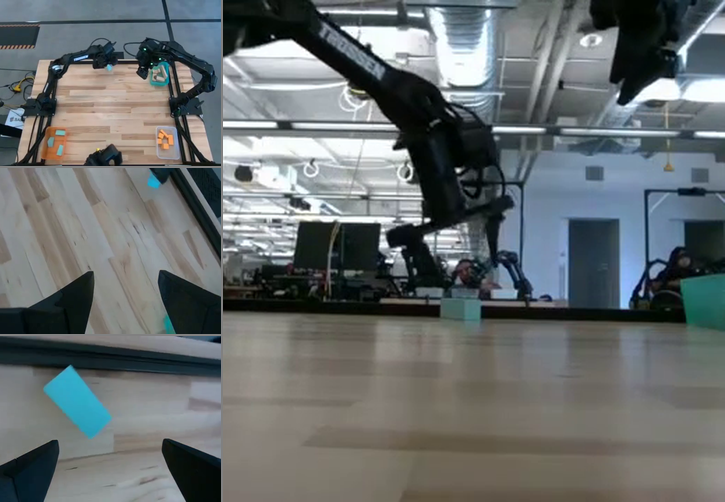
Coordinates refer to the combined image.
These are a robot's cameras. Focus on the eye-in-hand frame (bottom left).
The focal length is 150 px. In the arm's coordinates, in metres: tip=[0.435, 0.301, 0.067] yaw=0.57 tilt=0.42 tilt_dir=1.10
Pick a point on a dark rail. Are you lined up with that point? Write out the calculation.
Dark rail: at (95, 359)
Spot straight below the gripper: (95, 436)
Gap right in the image: about 0.006 m
Gap up in the image: about 0.073 m
Image right, in the arm's axes = (cos(yaw), sin(yaw)) = (cos(0.57), sin(0.57)) = (0.842, 0.540)
Image up, in the arm's axes = (-sin(yaw), cos(yaw)) = (-0.540, 0.842)
Move = gap right * image right + gap up * image up = 0.006 * (0.842, 0.540) + 0.073 * (-0.540, 0.842) = (-0.034, 0.065) m
New position = tip + move = (0.435, 0.301) + (-0.034, 0.065) = (0.401, 0.366) m
Distance to move = sqrt((-0.034)^2 + 0.065^2) = 0.073 m
Lined up (within 0.02 m)? 0.073 >= 0.02, so no
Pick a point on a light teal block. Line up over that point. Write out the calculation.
Light teal block: at (78, 401)
Spot straight below the gripper: (95, 436)
Gap right in the image: about -0.015 m
Gap up in the image: about 0.032 m
Image right, in the arm's axes = (cos(yaw), sin(yaw)) = (cos(0.57), sin(0.57)) = (0.842, 0.540)
Image up, in the arm's axes = (-sin(yaw), cos(yaw)) = (-0.540, 0.842)
Move = gap right * image right + gap up * image up = -0.015 * (0.842, 0.540) + 0.032 * (-0.540, 0.842) = (-0.030, 0.019) m
New position = tip + move = (0.435, 0.301) + (-0.030, 0.019) = (0.405, 0.320) m
Distance to move = sqrt((-0.030)^2 + 0.019^2) = 0.036 m
Lined up before moving (within 0.02 m)? 0.036 >= 0.02, so no
